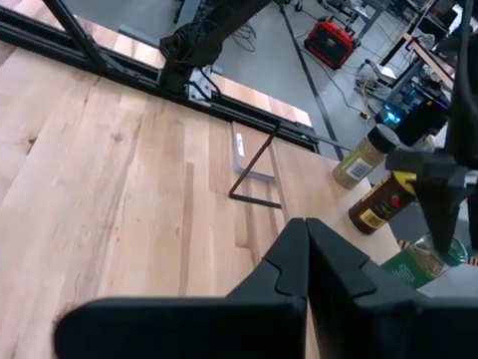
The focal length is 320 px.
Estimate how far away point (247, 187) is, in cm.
63.1
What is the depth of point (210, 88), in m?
0.75
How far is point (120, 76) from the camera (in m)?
0.63
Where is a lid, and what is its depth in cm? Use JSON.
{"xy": [382, 136], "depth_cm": 46.6}
